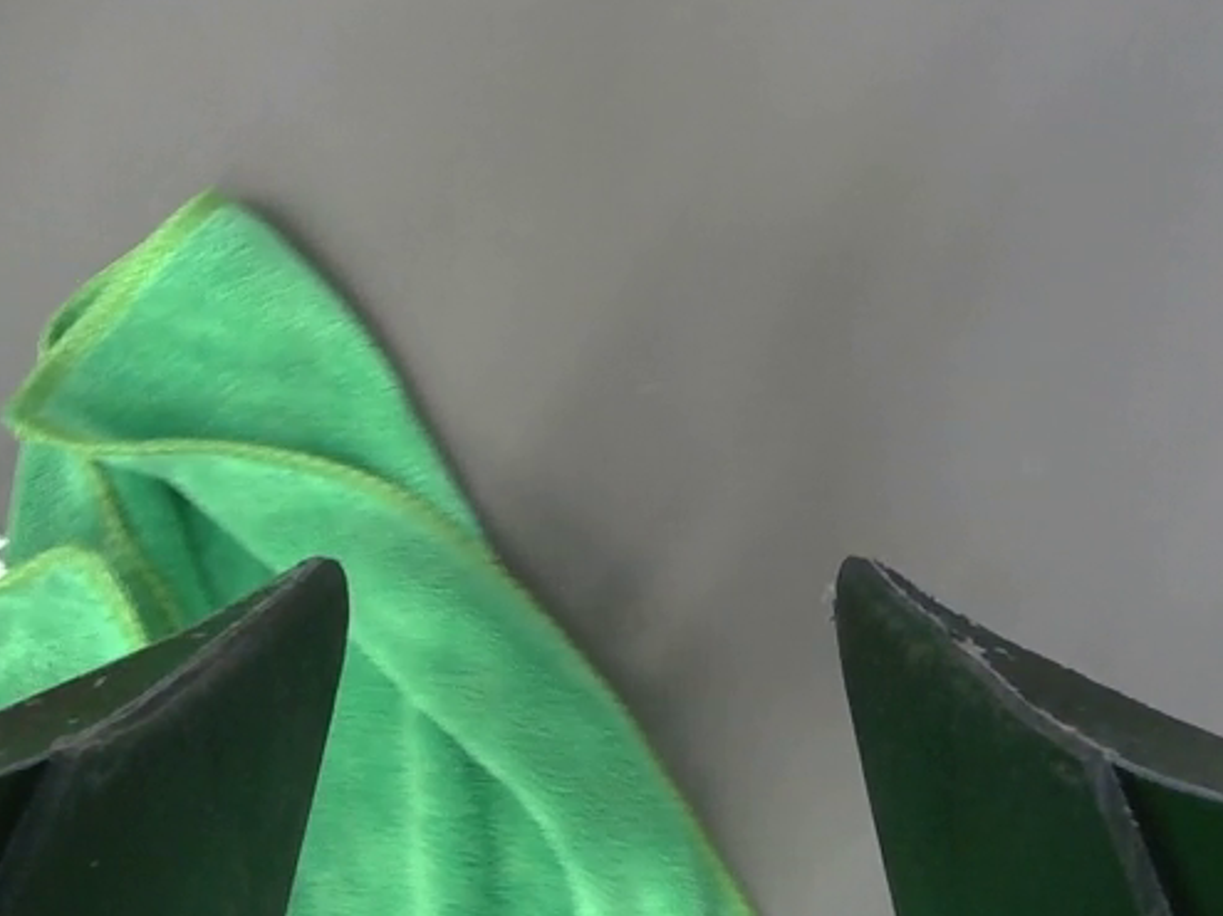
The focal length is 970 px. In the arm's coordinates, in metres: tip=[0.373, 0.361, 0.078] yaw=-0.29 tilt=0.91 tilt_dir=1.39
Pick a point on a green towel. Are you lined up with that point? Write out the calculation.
Green towel: pixel (511, 875)
Going straight down, the gripper lands at: (630, 553)
Error right in the image ≈ -0.025 m
Error up in the image ≈ -0.069 m
Image right, in the arm's axes = (cos(yaw), sin(yaw)) = (cos(-0.29), sin(-0.29)) = (0.958, -0.286)
Image up, in the arm's axes = (-sin(yaw), cos(yaw)) = (0.286, 0.958)
Move = error right · image right + error up · image up = -0.025 · (0.958, -0.286) + (-0.069) · (0.286, 0.958) = (-0.044, -0.059) m
Goal = tip + move = (0.373, 0.361) + (-0.044, -0.059) = (0.329, 0.302) m
Distance to move = √((-0.044)² + (-0.059)²) = 0.074 m
Lined up (within 0.02 m)? 0.074 ≥ 0.02, so no
